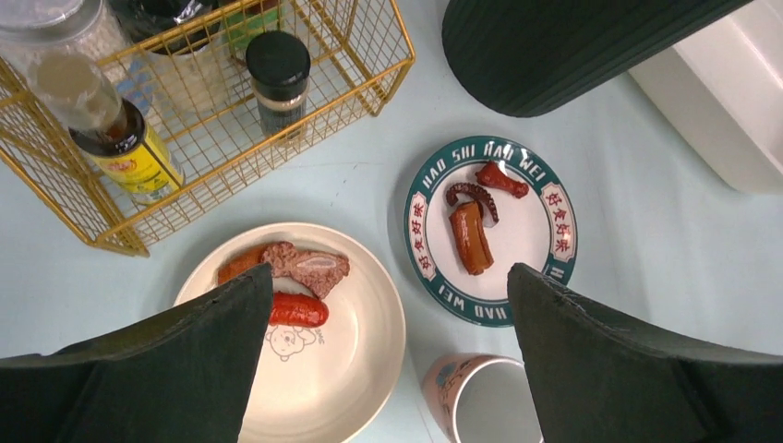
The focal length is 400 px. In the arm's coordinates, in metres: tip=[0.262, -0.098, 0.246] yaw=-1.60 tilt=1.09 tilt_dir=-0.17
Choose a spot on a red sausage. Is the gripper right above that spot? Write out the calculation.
Red sausage: pixel (300, 309)
Where the gripper would land: (328, 291)
Offset right in the picture: about -0.026 m
Offset up in the picture: about -0.017 m
Picture right, in the arm's axes = (cos(yaw), sin(yaw)) = (cos(-1.60), sin(-1.60)) = (-0.029, -1.000)
Picture up, in the arm's axes = (-sin(yaw), cos(yaw)) = (1.000, -0.029)
Move = offset right * picture right + offset up * picture up = -0.026 * (-0.029, -1.000) + (-0.017) * (1.000, -0.029) = (-0.016, 0.026) m
Goal = tip + move = (0.262, -0.098) + (-0.016, 0.026) = (0.246, -0.072) m
Length of the move = sqrt((-0.016)^2 + 0.026^2) = 0.031 m
Lined up (within 0.02 m)? 0.031 >= 0.02, so no
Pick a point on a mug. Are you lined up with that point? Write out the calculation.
Mug: pixel (479, 406)
Where the gripper would land: (328, 291)
Offset right in the picture: about 0.138 m
Offset up in the picture: about -0.104 m
Picture right, in the arm's axes = (cos(yaw), sin(yaw)) = (cos(-1.60), sin(-1.60)) = (-0.029, -1.000)
Picture up, in the arm's axes = (-sin(yaw), cos(yaw)) = (1.000, -0.029)
Move = offset right * picture right + offset up * picture up = 0.138 * (-0.029, -1.000) + (-0.104) * (1.000, -0.029) = (-0.108, -0.135) m
Goal = tip + move = (0.262, -0.098) + (-0.108, -0.135) = (0.154, -0.233) m
Length of the move = sqrt((-0.108)^2 + (-0.135)^2) = 0.173 m
Lined up (within 0.02 m)? 0.173 >= 0.02, so no
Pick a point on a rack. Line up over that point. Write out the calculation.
Rack: pixel (96, 214)
Where the gripper would land: (328, 291)
Offset right in the picture: about -0.197 m
Offset up in the picture: about 0.062 m
Picture right, in the arm's axes = (cos(yaw), sin(yaw)) = (cos(-1.60), sin(-1.60)) = (-0.029, -1.000)
Picture up, in the arm's axes = (-sin(yaw), cos(yaw)) = (1.000, -0.029)
Move = offset right * picture right + offset up * picture up = -0.197 * (-0.029, -1.000) + 0.062 * (1.000, -0.029) = (0.068, 0.195) m
Goal = tip + move = (0.262, -0.098) + (0.068, 0.195) = (0.330, 0.097) m
Length of the move = sqrt(0.068^2 + 0.195^2) = 0.207 m
Lined up before the move (within 0.02 m)? 0.207 >= 0.02, so no
